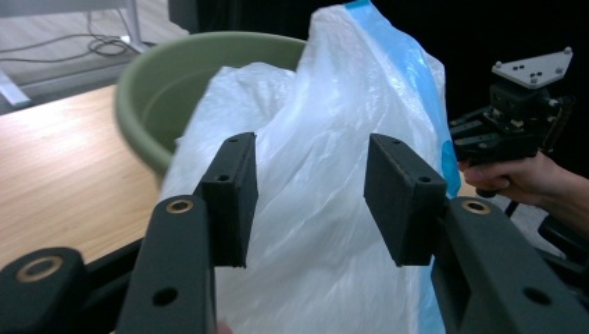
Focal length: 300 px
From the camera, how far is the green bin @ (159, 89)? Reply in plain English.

About 23.0 centimetres from the camera.

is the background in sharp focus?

no, it's a bit blurry

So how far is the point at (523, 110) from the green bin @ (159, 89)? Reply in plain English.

Roughly 33.4 centimetres.

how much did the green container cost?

can't tell from the photo

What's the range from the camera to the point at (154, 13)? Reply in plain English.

241.6 centimetres or so.

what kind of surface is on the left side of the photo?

it's a light brown, wood-look tabletop.

